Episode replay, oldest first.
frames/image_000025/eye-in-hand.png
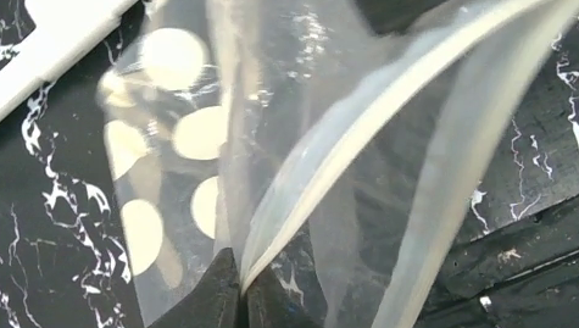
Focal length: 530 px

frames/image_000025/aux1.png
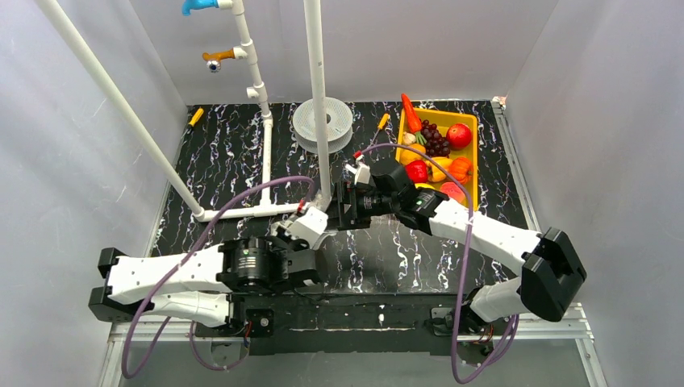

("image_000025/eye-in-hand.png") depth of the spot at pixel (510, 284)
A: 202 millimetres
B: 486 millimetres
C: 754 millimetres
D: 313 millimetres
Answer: D: 313 millimetres
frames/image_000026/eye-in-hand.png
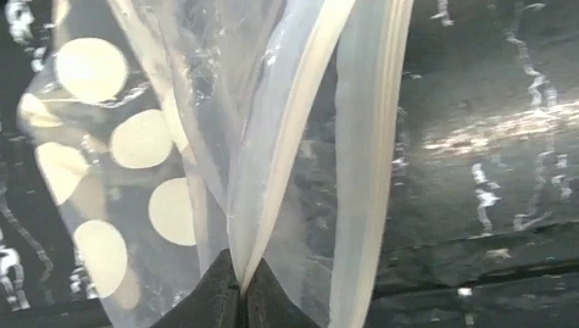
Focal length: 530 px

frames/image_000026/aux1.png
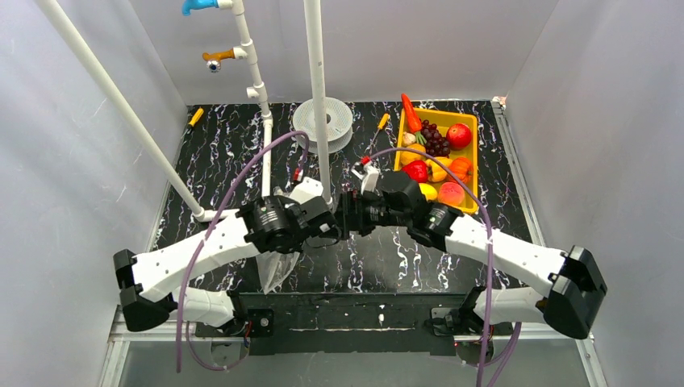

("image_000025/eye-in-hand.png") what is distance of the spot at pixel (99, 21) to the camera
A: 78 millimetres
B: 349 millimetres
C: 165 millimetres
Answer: B: 349 millimetres
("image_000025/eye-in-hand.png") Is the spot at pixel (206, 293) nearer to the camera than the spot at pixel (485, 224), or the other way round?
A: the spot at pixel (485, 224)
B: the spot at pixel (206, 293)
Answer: B: the spot at pixel (206, 293)
